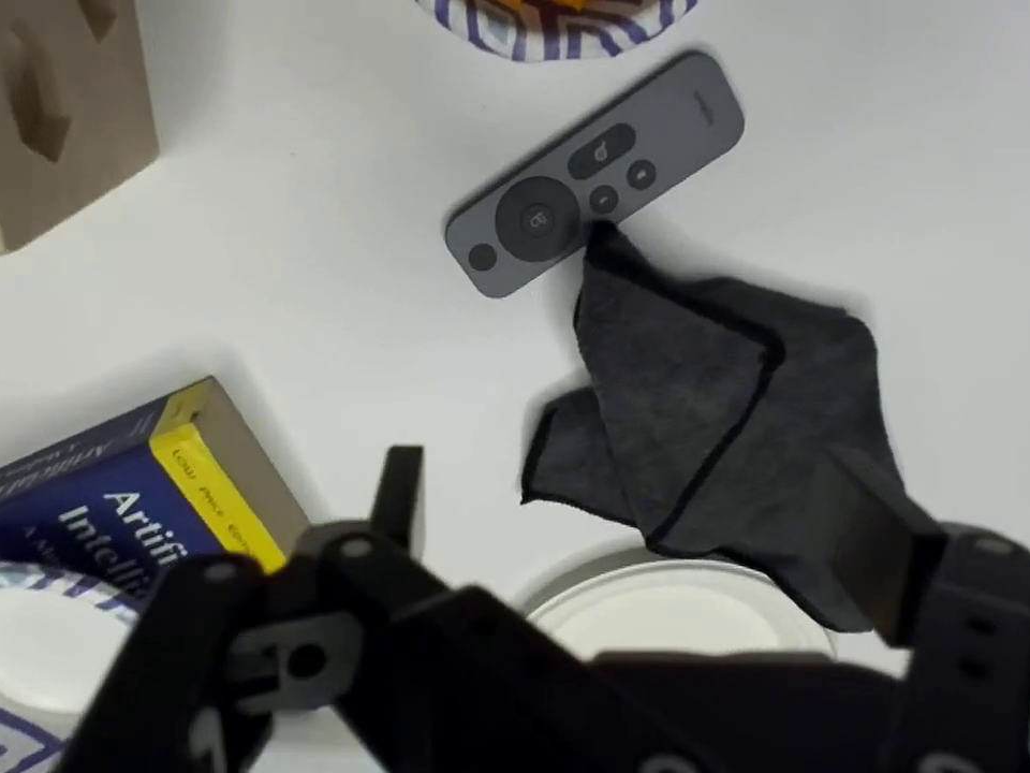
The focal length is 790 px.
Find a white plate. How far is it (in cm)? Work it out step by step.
Location: (677, 613)
Opposite edges: (535, 610), (800, 609)
Size in the image = sqrt((800 - 535)**2 + (610 - 609)**2) = 265 px
Physical size ~ 15.6 cm
Distance from the camera = focal length * physical size / size in the image = 790 * 15.6 / 265 = 46.5 cm
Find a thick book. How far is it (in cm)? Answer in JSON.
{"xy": [97, 515], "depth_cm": 37.4}
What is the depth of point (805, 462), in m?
0.40
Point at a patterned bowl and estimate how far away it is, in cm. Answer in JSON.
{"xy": [31, 650], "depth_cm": 40.6}
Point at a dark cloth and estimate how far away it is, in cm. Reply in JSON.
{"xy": [699, 396], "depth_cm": 37.3}
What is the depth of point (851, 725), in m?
0.09
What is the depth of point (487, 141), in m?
0.35
